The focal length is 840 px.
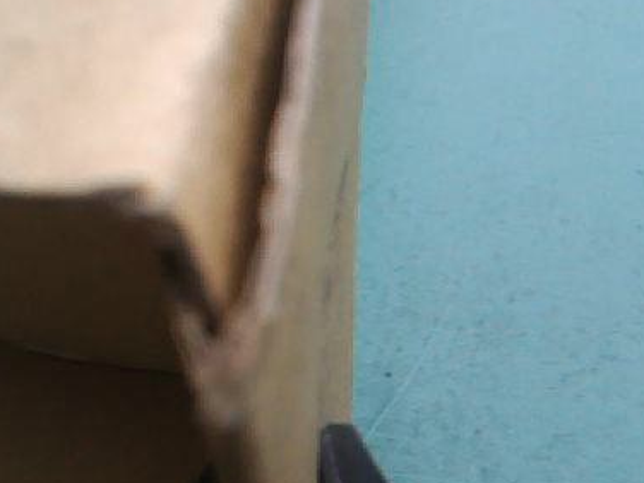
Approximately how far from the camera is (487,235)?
290 mm

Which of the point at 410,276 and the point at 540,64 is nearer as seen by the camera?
the point at 410,276

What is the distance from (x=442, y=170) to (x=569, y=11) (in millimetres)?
101

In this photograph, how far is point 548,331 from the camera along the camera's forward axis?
26.7cm

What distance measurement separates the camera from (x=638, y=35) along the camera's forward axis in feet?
1.130

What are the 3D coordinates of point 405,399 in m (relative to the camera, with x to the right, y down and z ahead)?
(0.025, 0.048, 0.254)

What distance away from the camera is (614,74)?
1.090 feet

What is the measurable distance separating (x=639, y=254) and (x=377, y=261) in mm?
85

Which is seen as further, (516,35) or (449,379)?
(516,35)

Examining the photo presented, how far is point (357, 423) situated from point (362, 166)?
101 mm

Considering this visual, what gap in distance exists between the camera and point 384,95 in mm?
332

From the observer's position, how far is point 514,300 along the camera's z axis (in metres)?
0.274

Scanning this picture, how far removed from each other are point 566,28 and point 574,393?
163 millimetres

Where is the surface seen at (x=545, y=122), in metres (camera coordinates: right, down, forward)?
(0.082, -0.044, 0.319)

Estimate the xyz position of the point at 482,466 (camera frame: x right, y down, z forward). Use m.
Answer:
(0.045, 0.064, 0.241)

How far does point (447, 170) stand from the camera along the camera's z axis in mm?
308

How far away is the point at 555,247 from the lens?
286 millimetres

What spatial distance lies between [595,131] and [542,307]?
0.080m

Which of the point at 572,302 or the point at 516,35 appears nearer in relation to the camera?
the point at 572,302

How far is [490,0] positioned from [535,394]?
181 mm

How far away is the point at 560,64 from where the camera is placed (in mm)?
337
